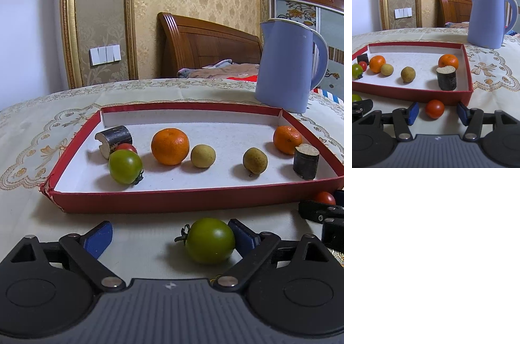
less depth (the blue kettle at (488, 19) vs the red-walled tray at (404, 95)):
red-walled tray
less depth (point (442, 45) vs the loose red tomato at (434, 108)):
loose red tomato at (434, 108)
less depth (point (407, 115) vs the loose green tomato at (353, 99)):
point (407, 115)
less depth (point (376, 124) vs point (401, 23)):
point (376, 124)
